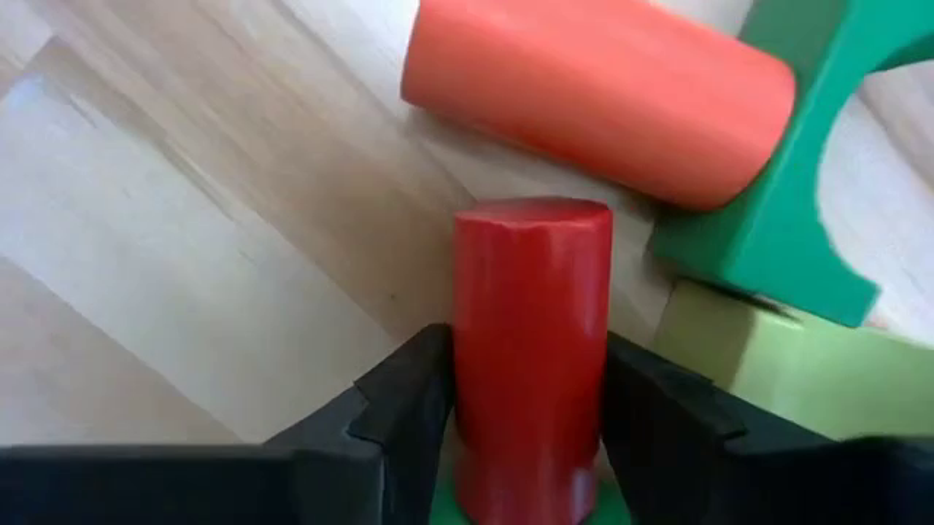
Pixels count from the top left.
If I tell you to grab whichever is farther left in the image, which do you take, the red cylinder seen at [529, 336] or the pale green block seen at [796, 371]?
=> The red cylinder.
Would a small move of the gripper to the camera's left take it farther from the green arch?
=> Yes.
If the green arch were shoved sideways into the orange cylinder seen at [599, 94], which side of the green arch would take the hit, left or right, as the camera sees it?
=> Left.
For a viewer looking at a mirror reflection of this photo, which item sits on the right-hand side, the red cylinder seen at [529, 336] or the pale green block seen at [796, 371]?
=> The red cylinder.
If the image were displayed upside down on a monitor, which of the pale green block seen at [796, 371] or the orange cylinder seen at [599, 94] would a viewer see further up the screen?
=> The pale green block.
